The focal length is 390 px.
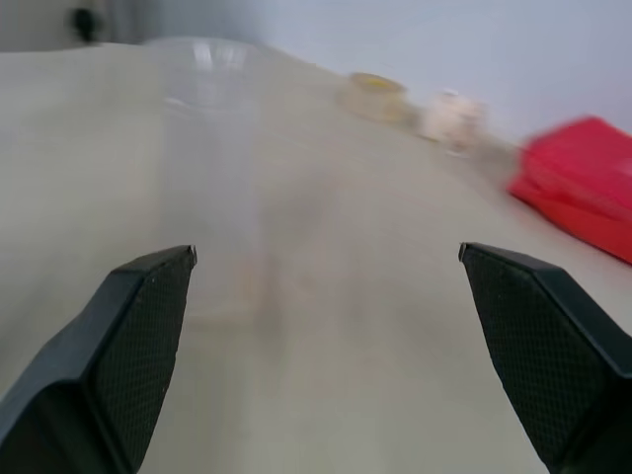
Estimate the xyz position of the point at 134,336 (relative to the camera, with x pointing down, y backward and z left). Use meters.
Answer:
(0.017, -0.066, 0.030)

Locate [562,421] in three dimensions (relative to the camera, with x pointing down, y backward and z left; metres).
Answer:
(0.031, -0.064, -0.042)

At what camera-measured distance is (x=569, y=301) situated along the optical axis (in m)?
0.067

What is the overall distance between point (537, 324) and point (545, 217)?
0.484 metres

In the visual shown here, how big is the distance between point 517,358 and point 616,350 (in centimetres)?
2.0

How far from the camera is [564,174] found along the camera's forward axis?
1.497 ft

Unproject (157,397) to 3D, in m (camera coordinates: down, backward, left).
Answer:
(0.031, -0.074, 0.029)

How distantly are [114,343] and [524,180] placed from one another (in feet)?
1.762

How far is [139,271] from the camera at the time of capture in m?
0.075

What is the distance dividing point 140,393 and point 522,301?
0.239 feet

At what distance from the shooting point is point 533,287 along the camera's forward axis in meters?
0.072

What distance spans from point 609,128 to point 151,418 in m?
0.677

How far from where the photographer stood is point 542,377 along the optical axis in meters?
0.069

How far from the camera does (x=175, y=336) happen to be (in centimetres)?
8.5

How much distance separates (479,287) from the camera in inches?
3.73

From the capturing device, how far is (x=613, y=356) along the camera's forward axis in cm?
5.7

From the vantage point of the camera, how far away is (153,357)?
0.073 metres
